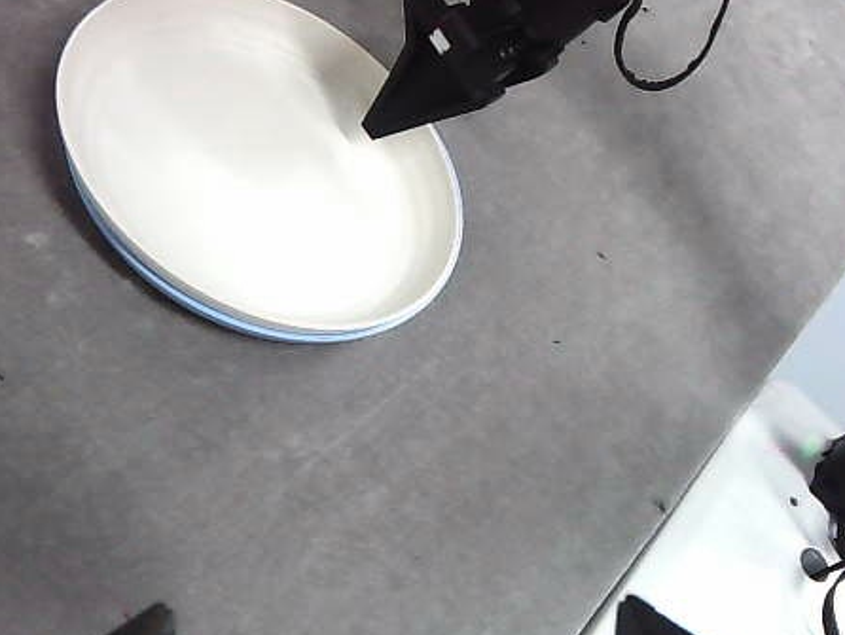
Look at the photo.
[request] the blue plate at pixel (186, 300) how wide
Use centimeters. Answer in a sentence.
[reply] From the image, the width of the blue plate at pixel (186, 300) is estimated at 21.2 cm.
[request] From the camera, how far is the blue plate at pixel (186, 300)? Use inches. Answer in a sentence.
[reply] The blue plate at pixel (186, 300) appears at a camera distance of 15.1 in.
